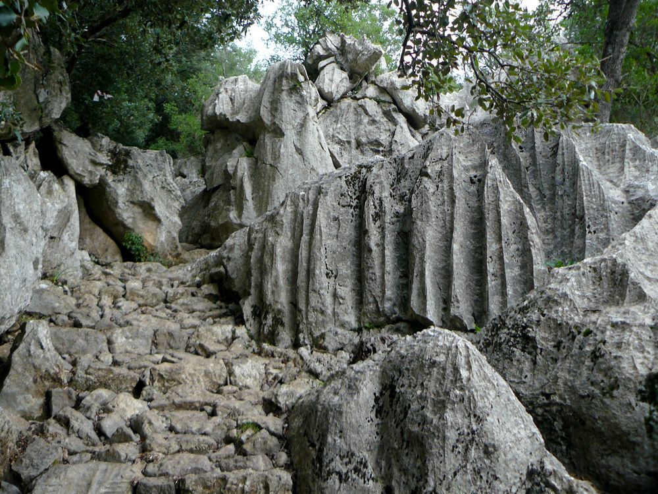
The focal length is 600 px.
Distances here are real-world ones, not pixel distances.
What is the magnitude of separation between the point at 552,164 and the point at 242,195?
9.38 meters

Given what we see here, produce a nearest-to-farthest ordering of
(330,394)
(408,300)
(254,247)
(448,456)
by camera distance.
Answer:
(448,456), (330,394), (408,300), (254,247)

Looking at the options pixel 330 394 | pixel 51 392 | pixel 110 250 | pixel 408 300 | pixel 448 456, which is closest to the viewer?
pixel 448 456

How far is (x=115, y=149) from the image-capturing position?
13.2 meters

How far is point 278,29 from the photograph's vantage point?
27.9 m

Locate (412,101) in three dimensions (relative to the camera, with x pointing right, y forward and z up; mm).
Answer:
(2723, 19531, 4709)

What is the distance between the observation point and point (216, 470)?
16.3ft

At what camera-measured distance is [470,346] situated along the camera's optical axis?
14.4 ft

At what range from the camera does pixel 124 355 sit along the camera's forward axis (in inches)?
291

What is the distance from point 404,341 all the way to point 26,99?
8295mm

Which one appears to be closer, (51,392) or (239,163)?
(51,392)

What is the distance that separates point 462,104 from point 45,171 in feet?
42.8

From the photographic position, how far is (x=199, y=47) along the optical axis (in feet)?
41.1

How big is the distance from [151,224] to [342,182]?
20.1ft

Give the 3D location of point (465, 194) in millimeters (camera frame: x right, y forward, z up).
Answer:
(1721, 7586, 659)

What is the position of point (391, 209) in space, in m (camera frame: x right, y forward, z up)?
(0.83, 8.05, 0.51)

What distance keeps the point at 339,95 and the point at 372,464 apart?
16.4 metres

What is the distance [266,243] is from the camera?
341 inches

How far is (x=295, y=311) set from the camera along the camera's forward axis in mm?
8133

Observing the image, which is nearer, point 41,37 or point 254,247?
point 254,247

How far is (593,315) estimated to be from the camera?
15.3ft

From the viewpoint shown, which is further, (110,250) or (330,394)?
(110,250)

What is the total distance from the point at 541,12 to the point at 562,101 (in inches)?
237
